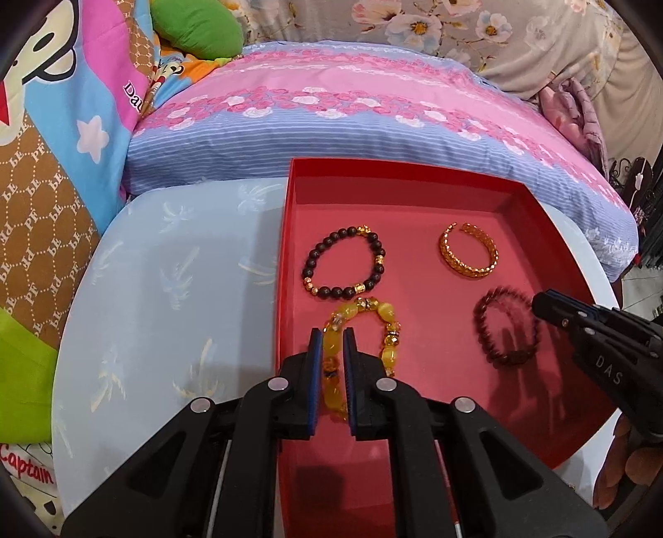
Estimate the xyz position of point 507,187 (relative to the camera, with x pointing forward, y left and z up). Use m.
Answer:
(0.209, -0.183, 0.085)

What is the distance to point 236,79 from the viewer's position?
14.50 inches

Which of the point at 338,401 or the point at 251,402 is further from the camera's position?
the point at 338,401

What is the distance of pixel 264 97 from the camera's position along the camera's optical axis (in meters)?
0.294

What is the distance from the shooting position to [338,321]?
0.519 ft

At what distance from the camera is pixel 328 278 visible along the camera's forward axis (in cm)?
17.9

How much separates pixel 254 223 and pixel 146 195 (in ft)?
0.526

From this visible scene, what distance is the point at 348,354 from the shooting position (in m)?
0.096

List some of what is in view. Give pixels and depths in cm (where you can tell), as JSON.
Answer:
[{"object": "black bead bracelet", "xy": [344, 261]}, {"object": "chunky yellow bead bracelet", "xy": [365, 327]}, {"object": "shallow red cardboard tray", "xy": [535, 215], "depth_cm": 19.1}]

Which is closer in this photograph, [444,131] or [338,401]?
[338,401]

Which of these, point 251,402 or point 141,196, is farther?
point 141,196

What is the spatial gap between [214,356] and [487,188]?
0.905 ft

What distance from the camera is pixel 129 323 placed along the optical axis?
0.482 feet

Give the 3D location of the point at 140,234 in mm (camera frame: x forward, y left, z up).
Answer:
(196, 186, 33)

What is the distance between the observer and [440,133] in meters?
0.271

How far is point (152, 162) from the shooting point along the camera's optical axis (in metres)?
0.249

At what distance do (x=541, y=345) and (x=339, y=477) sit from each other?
0.608 ft

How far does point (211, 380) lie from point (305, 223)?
0.459ft
